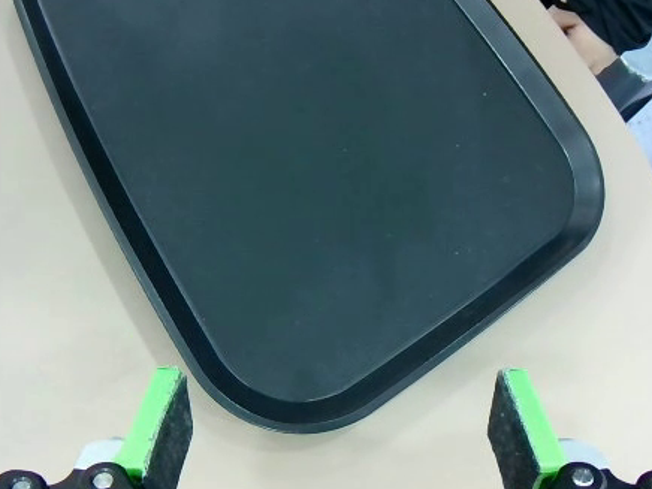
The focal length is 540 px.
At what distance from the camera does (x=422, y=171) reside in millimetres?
287

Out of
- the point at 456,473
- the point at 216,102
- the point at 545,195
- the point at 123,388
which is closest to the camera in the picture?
the point at 123,388

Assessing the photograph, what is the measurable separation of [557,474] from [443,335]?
0.17 metres

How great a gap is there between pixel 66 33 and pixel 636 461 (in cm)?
42.4

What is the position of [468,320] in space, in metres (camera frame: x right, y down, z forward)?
(0.072, 0.039, 0.264)

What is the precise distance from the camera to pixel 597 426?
0.27 m

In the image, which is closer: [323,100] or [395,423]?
[395,423]

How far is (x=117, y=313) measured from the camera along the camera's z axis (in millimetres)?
240

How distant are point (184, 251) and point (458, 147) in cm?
16.1

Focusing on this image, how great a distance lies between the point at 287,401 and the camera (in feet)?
0.79

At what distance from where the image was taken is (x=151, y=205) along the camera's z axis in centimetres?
25.3

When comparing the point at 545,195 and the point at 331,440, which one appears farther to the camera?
the point at 545,195

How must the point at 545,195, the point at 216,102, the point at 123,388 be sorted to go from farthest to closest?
the point at 545,195
the point at 216,102
the point at 123,388

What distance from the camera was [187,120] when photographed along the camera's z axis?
0.27 meters

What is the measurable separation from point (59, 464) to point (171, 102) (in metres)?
0.19

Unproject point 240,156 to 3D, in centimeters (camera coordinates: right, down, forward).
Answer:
(-4.4, -4.5, 26.8)

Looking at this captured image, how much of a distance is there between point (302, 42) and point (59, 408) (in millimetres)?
233

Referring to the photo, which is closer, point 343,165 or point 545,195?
point 343,165

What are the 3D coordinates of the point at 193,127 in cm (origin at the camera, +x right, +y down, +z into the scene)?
(-6.8, -6.0, 26.7)

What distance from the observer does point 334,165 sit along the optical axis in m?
0.28

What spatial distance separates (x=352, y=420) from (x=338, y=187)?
0.12 metres

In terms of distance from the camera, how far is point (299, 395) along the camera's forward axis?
0.800ft

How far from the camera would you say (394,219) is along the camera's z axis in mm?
276
